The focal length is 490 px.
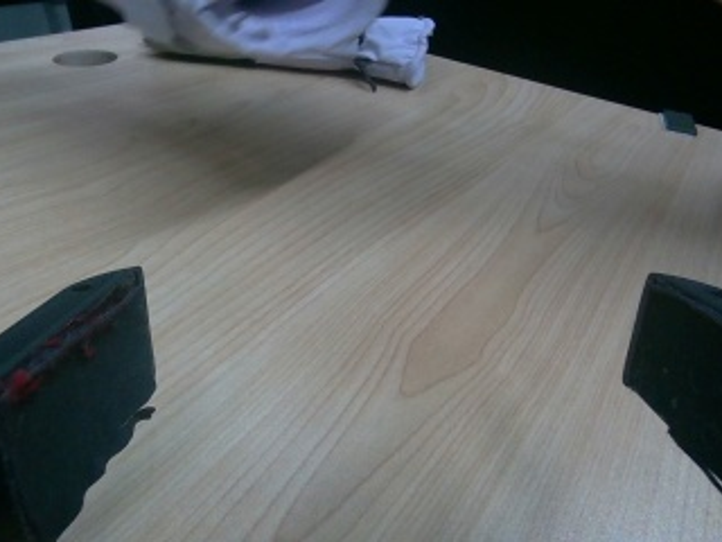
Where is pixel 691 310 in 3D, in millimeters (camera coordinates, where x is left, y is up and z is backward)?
(-51, -6, -77)

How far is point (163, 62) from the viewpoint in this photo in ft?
1.324

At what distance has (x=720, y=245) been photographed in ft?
0.811

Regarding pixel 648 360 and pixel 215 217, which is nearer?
pixel 648 360

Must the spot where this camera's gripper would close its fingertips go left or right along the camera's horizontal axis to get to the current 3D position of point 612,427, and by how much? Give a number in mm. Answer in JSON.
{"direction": "right", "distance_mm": 72}

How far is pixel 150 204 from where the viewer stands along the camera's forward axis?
232 mm

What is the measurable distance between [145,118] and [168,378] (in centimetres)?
22.1

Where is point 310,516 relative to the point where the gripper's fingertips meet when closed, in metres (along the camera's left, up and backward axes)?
(0.019, -0.056, -0.011)

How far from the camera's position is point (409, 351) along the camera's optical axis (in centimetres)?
17.3

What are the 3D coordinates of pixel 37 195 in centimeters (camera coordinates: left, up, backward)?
(15.7, 3.7, -22.8)

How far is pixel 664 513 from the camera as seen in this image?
13.4 cm

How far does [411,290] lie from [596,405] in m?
0.077

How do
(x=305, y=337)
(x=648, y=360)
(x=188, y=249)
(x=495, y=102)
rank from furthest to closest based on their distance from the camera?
(x=495, y=102) > (x=188, y=249) > (x=305, y=337) > (x=648, y=360)

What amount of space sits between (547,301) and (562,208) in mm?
83

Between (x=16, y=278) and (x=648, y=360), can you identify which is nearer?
(x=648, y=360)

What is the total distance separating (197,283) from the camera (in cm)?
19.0

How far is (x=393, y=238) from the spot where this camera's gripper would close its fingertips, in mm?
117

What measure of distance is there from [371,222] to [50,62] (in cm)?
32.9

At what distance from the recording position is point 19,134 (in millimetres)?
278

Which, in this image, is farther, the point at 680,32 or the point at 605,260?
the point at 680,32

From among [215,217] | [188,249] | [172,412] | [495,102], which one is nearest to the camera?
[172,412]

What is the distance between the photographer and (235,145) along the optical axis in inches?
11.44

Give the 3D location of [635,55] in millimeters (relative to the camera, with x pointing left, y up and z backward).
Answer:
(-230, 181, -416)

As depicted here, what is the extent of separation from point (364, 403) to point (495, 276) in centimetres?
9.0

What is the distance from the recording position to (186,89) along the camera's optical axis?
0.358 metres

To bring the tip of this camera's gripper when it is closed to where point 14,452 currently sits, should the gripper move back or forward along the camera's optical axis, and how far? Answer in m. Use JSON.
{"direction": "back", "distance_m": 0.057}
